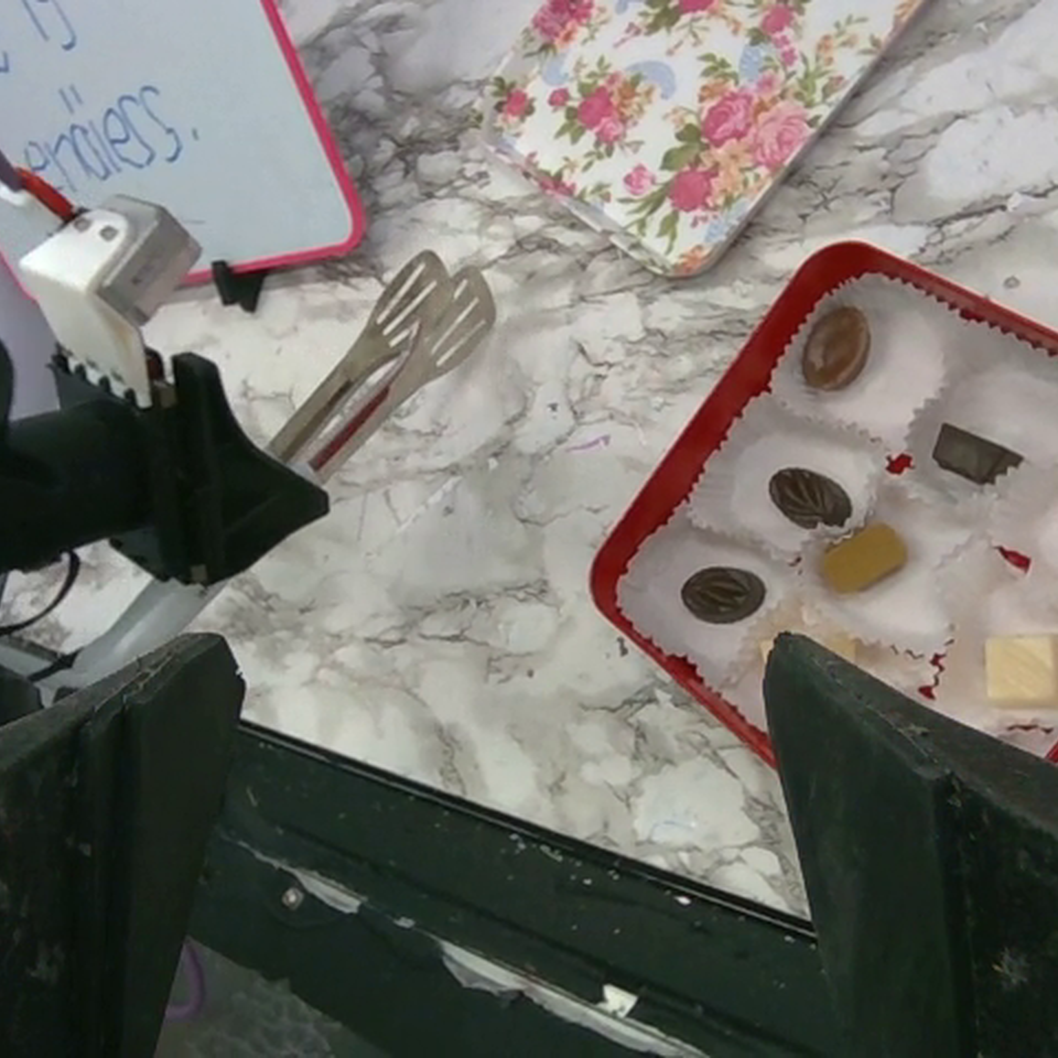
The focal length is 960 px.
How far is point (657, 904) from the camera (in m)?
0.422
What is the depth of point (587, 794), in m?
0.453
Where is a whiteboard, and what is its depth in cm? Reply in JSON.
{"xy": [137, 98], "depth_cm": 60.6}
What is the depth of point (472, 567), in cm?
52.0
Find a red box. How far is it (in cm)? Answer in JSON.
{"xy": [838, 263], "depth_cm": 39.2}
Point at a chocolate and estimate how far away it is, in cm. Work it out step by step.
Location: (721, 594)
Opposite edges: (682, 596), (765, 596)
Size in pixels = 765 - 682 = 83 px
True size: about 3.6 cm
Distance = focal length * true size / size in pixels = 960 * 3.6 / 83 = 41.6 cm
